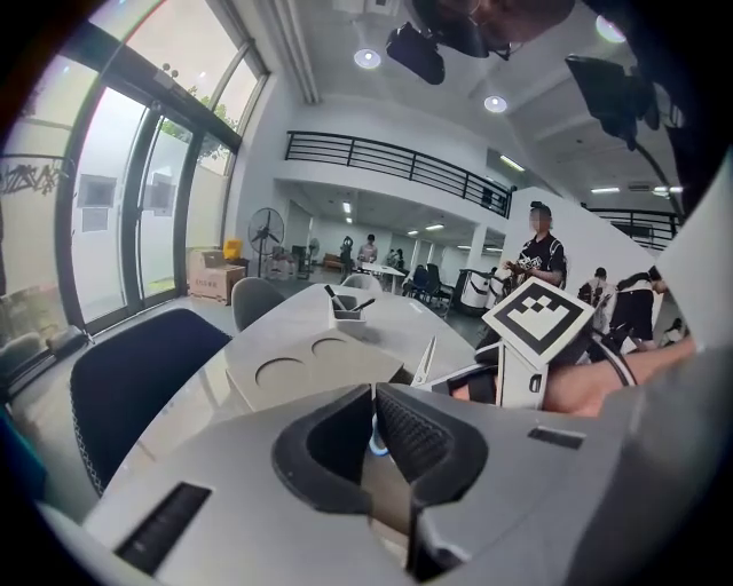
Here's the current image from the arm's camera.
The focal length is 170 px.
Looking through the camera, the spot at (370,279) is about 132 centimeters away.
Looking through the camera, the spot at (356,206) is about 491 centimeters away.
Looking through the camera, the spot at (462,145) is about 326 centimeters away.
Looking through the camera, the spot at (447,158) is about 336 centimeters away.
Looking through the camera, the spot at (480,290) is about 342 centimeters away.
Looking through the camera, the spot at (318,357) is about 28 centimeters away.
